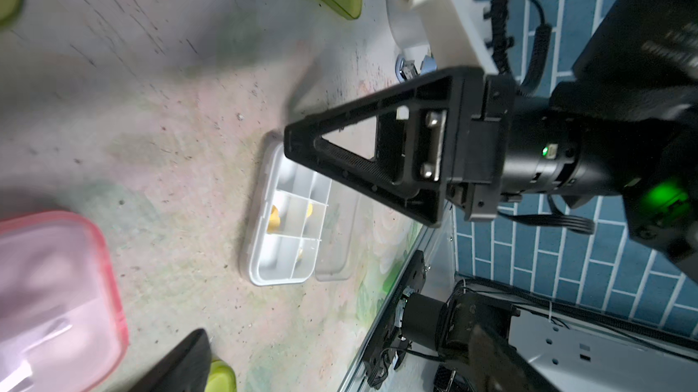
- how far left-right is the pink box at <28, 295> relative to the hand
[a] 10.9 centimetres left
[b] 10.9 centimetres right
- a
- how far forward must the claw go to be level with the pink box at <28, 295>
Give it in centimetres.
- 0.6 centimetres
